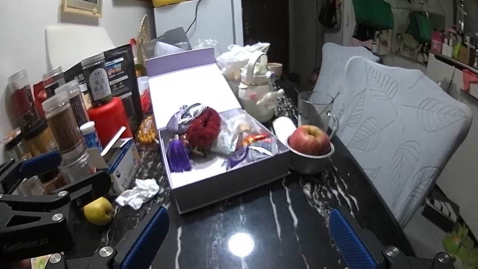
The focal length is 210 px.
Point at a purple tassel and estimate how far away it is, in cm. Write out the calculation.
Pixel: (178, 155)
Endpoints: (173, 139), (181, 172)
Apparent span = √((181 - 173)² + (172 - 139)²) = 34 px
Actual span ≈ 7.3 cm
Depth = focal length × actual span / apparent span = 210 × 7.3 / 34 = 45.1 cm
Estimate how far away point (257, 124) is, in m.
0.475
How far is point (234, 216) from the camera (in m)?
0.325
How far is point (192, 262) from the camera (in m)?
0.254
